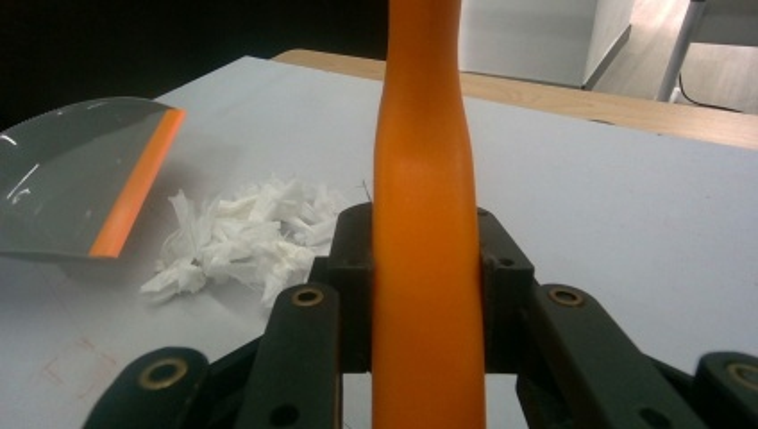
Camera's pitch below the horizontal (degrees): 41
